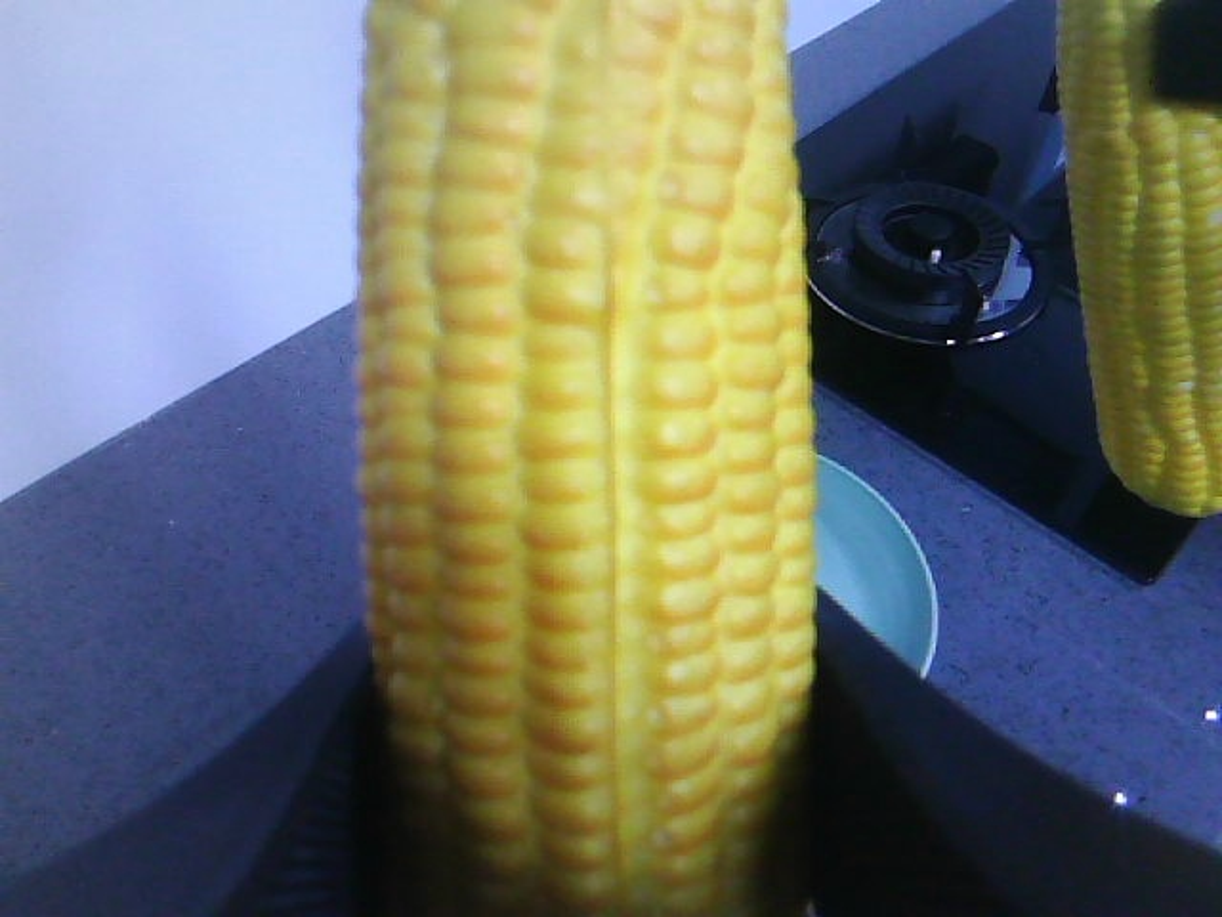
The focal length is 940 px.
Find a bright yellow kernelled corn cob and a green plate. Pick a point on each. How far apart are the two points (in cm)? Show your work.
Bright yellow kernelled corn cob: pixel (587, 478), depth ≈ 8.5 cm
Green plate: pixel (871, 558), depth ≈ 48.3 cm
Gap across the image ≈ 16.0 cm
Depth gap = 48.3 - 8.5 = 39.8 cm
Distance = sqrt(gap across the image^2 + depth gap^2) = sqrt(16.0^2 + 39.8^2) = 42.9 cm
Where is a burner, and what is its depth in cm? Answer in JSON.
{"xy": [919, 262], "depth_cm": 60.9}
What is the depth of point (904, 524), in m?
0.493
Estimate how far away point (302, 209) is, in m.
0.554
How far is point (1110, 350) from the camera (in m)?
0.257
